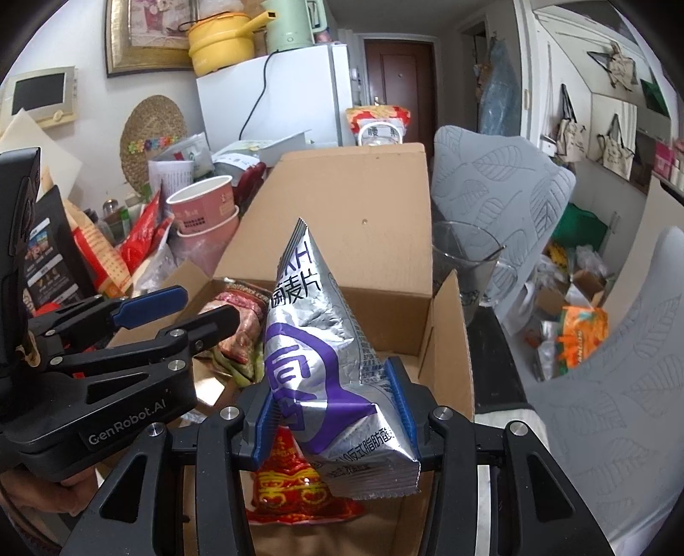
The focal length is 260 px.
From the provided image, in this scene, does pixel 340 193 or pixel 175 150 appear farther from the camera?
pixel 175 150

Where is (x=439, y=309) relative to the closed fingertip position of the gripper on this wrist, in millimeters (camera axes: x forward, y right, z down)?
(66, 79, -23)

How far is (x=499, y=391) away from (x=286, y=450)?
216mm

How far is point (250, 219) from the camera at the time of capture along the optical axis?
30.9 centimetres

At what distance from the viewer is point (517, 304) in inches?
47.13

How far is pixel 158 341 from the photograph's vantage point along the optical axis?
3.63 inches

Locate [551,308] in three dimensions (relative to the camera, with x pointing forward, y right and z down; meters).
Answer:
(0.981, 1.062, 0.080)

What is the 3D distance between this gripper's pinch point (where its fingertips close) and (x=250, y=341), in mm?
63

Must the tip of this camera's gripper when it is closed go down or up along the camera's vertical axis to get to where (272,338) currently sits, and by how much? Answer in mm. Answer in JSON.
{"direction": "up", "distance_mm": 20}

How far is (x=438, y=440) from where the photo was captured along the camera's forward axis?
2.64 inches

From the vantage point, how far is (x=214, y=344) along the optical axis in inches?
4.84

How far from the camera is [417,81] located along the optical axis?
2.506 meters

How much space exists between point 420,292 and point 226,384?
0.569 feet

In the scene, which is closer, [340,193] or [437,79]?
[340,193]

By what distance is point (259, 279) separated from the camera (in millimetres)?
260

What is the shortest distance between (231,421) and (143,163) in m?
0.593

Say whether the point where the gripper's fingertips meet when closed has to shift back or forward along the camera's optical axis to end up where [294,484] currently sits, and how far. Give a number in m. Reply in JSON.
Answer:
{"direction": "forward", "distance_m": 0.024}

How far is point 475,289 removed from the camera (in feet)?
0.810

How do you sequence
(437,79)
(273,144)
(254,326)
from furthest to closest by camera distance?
(437,79) > (273,144) > (254,326)

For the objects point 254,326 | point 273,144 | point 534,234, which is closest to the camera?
point 254,326

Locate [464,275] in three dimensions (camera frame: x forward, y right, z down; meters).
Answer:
(0.233, 0.123, -0.016)

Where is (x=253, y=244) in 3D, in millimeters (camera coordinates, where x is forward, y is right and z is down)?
(285, -95, -54)

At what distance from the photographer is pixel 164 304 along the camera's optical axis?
15.2cm

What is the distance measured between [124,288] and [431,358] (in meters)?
0.372

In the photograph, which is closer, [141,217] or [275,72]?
[141,217]

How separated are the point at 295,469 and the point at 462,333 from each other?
15.7 centimetres

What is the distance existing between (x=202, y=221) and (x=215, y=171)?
224 mm
